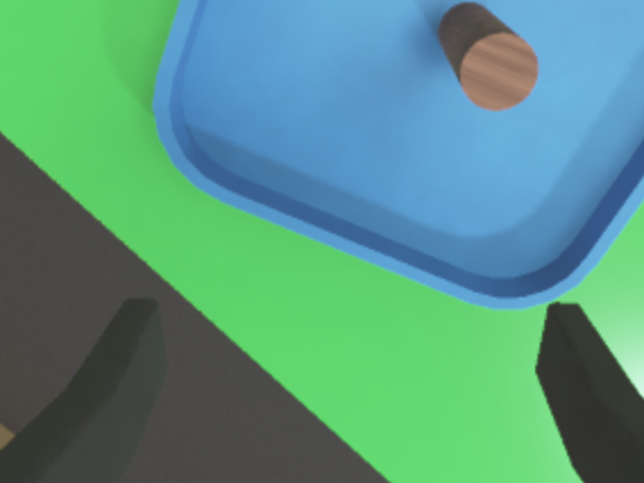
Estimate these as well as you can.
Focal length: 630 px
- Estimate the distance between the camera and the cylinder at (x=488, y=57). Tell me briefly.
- Estimated at 199mm.
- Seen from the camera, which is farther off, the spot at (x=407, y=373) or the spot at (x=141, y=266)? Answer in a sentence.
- My answer is the spot at (x=141, y=266).
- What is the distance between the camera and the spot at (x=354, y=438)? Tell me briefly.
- 396mm, roughly.
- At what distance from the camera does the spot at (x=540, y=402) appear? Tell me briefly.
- Maybe 372mm.
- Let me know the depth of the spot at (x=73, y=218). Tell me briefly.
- Maybe 1288mm.
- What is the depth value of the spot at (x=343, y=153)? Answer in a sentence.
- I'd say 304mm.
